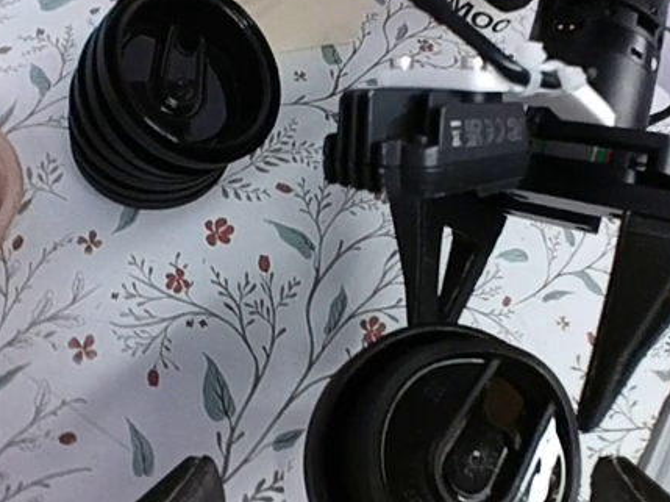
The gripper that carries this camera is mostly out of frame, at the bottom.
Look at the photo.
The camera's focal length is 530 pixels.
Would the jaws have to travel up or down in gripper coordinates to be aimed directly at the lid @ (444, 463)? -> down
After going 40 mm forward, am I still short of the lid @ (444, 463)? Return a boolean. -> false
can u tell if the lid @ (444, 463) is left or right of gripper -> right
